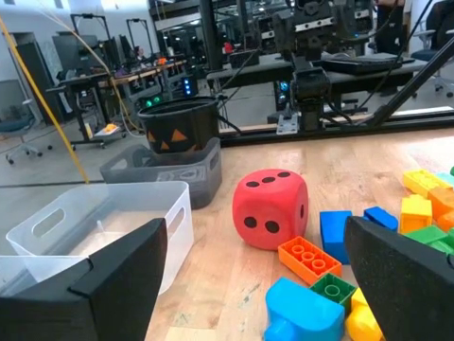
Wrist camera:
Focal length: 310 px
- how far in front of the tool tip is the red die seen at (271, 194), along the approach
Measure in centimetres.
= 22.7
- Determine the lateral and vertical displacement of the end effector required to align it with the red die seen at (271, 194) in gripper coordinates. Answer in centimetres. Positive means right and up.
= (4.3, -8.8)
